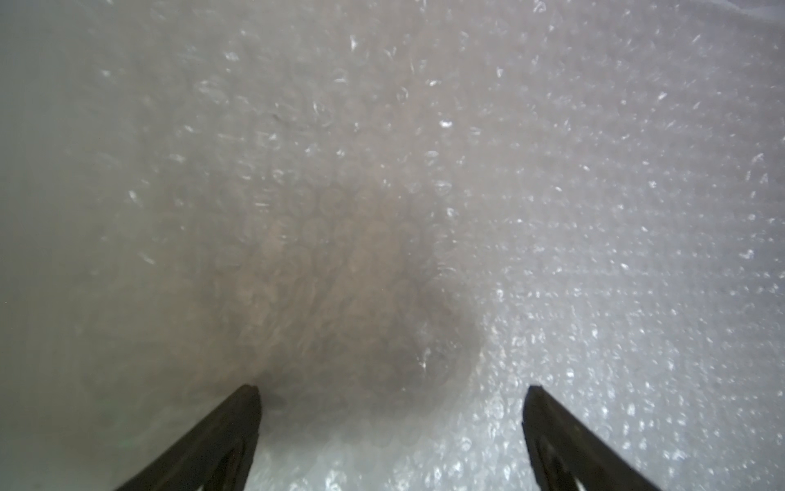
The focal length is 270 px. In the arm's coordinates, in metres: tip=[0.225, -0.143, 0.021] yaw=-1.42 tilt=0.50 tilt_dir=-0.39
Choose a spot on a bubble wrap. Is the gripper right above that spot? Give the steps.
Bubble wrap: at (388, 210)
Where the gripper would land: (384, 383)
Error right in the picture: about 0.001 m
Error up in the picture: about 0.062 m
Picture right, in the arm's axes = (cos(yaw), sin(yaw)) = (cos(-1.42), sin(-1.42)) = (0.150, -0.989)
Picture up, in the arm's axes = (-sin(yaw), cos(yaw)) = (0.989, 0.150)
Move = error right * picture right + error up * picture up = 0.001 * (0.150, -0.989) + 0.062 * (0.989, 0.150) = (0.061, 0.008) m
New position = tip + move = (0.225, -0.143) + (0.061, 0.008) = (0.286, -0.135) m
Length of the move = sqrt(0.061^2 + 0.008^2) = 0.062 m
Lined up (within 0.02 m)? 0.062 >= 0.02, so no
